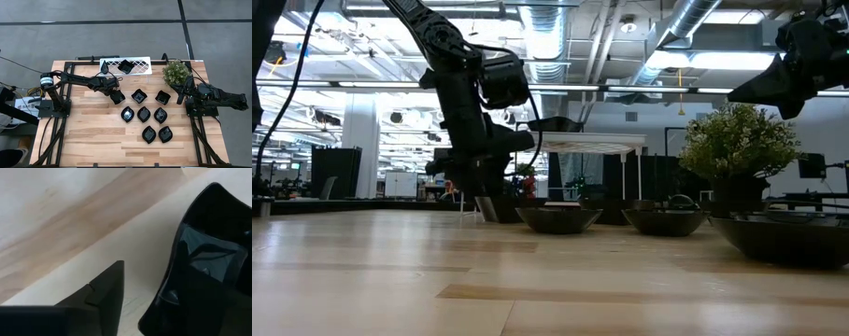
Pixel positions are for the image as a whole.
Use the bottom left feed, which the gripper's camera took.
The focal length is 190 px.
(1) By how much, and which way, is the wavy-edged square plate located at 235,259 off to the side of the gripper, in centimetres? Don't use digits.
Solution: right five centimetres
